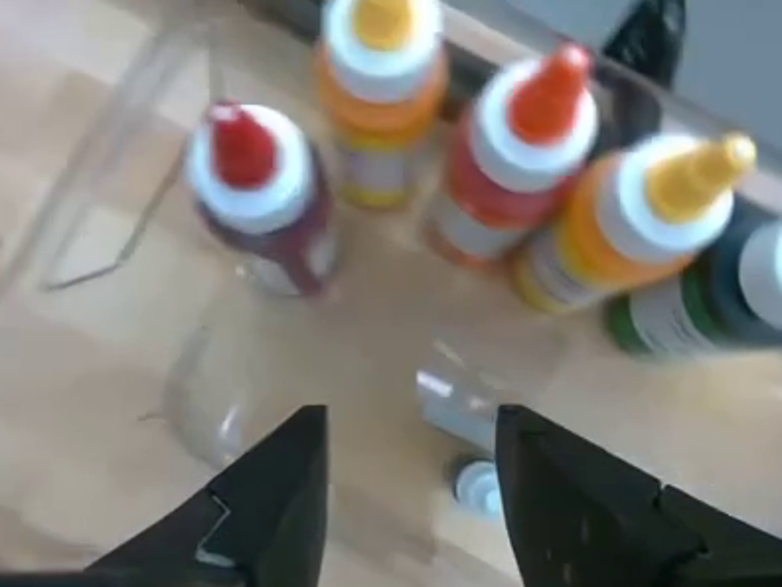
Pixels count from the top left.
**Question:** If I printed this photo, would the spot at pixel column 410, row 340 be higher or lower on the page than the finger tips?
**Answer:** higher

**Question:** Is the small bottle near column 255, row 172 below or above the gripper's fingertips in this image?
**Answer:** above

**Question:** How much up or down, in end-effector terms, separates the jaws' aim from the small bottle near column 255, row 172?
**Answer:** up 3.9 cm

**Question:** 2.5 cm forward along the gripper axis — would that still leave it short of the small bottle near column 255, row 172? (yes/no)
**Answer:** yes

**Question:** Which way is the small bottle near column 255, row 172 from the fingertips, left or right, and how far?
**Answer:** left 3.4 cm

